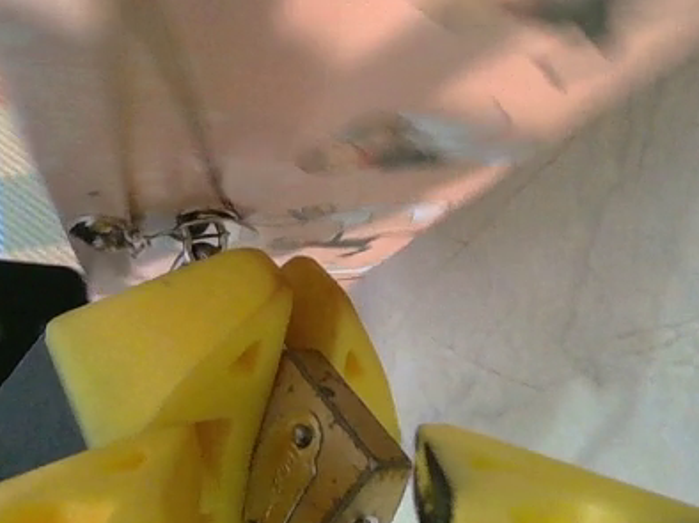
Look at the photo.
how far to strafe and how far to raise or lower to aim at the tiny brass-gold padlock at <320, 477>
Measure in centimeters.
0.2 to the right, 0.6 down

